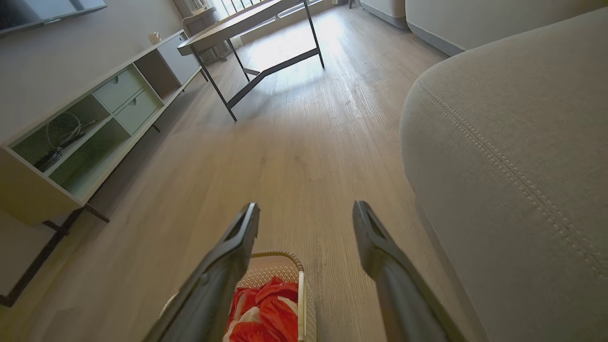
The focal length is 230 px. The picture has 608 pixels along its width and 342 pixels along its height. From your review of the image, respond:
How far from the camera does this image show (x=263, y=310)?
448mm

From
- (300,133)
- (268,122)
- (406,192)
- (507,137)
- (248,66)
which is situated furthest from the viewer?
(248,66)

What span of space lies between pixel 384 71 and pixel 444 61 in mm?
881

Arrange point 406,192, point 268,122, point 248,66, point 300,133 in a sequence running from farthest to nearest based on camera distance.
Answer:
point 248,66 → point 268,122 → point 300,133 → point 406,192

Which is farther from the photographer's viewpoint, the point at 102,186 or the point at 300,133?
the point at 102,186

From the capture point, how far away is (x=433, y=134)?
1.126 feet

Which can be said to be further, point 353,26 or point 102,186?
point 353,26

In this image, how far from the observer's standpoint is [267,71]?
5.098 ft

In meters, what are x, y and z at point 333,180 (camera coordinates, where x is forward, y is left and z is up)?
(0.784, -0.101, -0.035)

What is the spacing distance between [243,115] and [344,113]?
702 mm

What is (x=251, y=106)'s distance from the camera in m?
1.532

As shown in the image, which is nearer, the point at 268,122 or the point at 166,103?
the point at 268,122

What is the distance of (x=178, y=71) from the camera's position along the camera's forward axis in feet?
6.384

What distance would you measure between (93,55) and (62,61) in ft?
0.875

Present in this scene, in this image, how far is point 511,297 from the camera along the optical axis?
0.752ft

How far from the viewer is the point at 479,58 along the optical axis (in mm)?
349

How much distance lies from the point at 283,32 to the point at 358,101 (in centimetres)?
226.8

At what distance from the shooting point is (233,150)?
47.21 inches

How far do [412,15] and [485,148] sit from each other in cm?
132.2

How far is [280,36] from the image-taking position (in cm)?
274.1

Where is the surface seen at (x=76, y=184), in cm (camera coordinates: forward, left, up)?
(118.0, 117.6, -7.6)

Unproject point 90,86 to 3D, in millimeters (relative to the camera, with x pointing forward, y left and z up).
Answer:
(1206, 1128, 441)

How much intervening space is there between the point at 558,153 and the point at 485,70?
180mm
